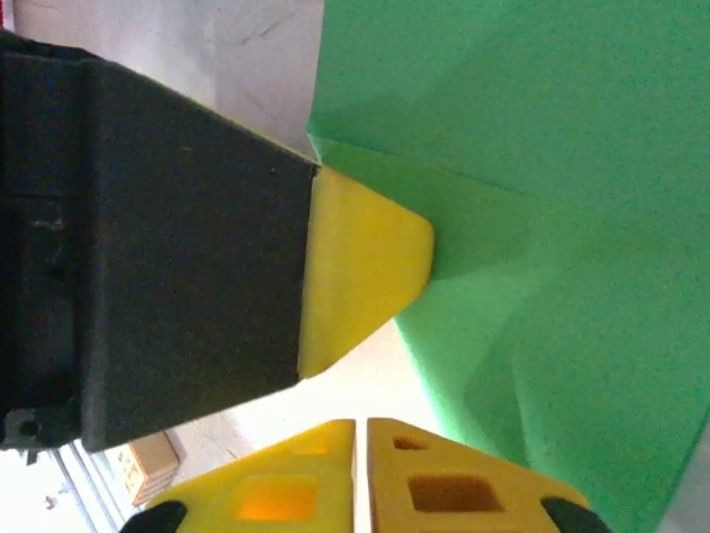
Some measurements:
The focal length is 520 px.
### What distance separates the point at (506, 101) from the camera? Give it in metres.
0.095 metres

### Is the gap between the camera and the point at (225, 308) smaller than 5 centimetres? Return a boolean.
false

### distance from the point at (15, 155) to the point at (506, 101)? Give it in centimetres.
8.1 centimetres

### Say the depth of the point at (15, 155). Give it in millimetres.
71 millimetres

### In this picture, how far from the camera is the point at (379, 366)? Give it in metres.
0.127 metres

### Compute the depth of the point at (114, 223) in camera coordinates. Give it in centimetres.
7.1 centimetres

